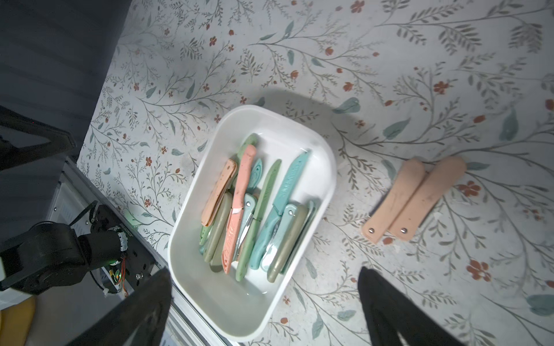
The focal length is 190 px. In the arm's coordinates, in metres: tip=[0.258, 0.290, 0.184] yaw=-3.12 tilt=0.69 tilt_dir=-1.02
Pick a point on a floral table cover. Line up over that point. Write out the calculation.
Floral table cover: at (390, 59)
Where the gripper would land: (312, 235)
Error right in the picture ≈ 0.090 m
Error up in the picture ≈ 0.196 m
Picture right, in the arm's axes = (cos(yaw), sin(yaw)) = (cos(-3.12), sin(-3.12)) = (-1.000, -0.022)
Picture up, in the arm's axes = (-sin(yaw), cos(yaw)) = (0.022, -1.000)
Move = error right · picture right + error up · picture up = 0.090 · (-1.000, -0.022) + 0.196 · (0.022, -1.000) = (-0.086, -0.198) m
New position = tip + move = (0.258, 0.290) + (-0.086, -0.198) = (0.172, 0.092) m
Distance to move = √((-0.086)² + (-0.198)²) = 0.216 m
Lined up before moving (within 0.02 m)? 0.216 ≥ 0.02, so no
